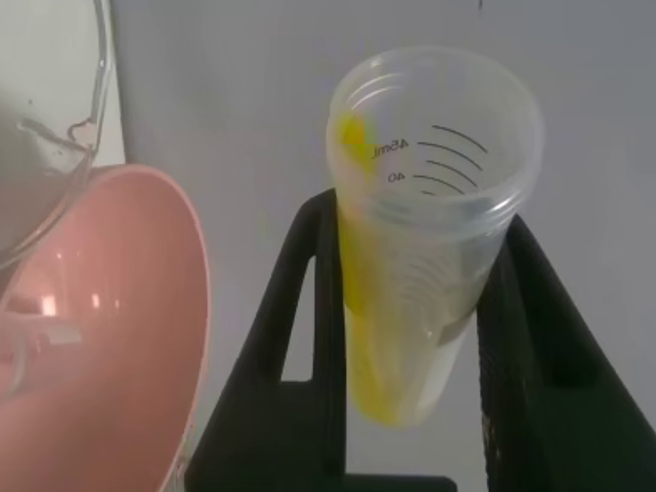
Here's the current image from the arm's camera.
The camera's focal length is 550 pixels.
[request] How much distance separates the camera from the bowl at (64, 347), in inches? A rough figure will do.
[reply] 10 in.
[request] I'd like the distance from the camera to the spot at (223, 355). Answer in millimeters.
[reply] 368 mm.
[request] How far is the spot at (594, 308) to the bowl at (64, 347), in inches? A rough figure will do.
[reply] 11 in.
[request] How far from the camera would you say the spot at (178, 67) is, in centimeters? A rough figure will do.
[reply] 30 cm.
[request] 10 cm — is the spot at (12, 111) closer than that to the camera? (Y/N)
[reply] N.
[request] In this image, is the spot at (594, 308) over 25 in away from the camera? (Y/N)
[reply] N.
